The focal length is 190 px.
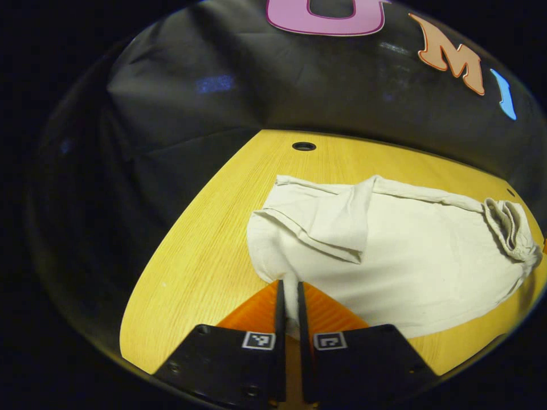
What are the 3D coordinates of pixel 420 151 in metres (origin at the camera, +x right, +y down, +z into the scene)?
(0.461, -0.202, 0.421)

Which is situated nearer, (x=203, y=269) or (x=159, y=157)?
(x=203, y=269)

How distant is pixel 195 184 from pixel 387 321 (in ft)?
2.03

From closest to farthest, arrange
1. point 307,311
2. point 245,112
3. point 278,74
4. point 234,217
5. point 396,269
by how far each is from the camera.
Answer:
point 307,311
point 396,269
point 234,217
point 278,74
point 245,112

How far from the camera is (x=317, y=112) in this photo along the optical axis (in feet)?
1.36

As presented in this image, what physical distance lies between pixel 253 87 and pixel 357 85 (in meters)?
0.26

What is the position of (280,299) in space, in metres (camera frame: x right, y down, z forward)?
(0.003, 0.071, 0.107)

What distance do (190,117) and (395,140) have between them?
587 millimetres

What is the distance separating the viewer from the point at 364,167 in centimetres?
31.7

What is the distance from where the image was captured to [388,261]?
146 mm

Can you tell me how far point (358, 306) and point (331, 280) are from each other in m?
0.04

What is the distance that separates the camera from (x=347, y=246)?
16.3cm

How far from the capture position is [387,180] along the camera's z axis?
24.6cm

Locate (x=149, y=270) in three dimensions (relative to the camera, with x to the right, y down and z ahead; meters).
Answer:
(-0.140, 0.079, 0.156)

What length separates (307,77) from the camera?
13.09 inches

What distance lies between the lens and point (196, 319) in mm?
118

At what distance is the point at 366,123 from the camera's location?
0.41 meters

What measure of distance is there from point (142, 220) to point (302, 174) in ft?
1.91

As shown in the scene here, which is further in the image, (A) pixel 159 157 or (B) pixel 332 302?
(A) pixel 159 157

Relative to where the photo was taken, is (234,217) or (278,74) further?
(278,74)

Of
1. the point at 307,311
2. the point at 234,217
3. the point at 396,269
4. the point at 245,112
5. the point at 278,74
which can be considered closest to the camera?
the point at 307,311

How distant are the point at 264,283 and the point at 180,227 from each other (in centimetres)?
13.2

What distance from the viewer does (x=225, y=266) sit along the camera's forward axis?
0.544 ft
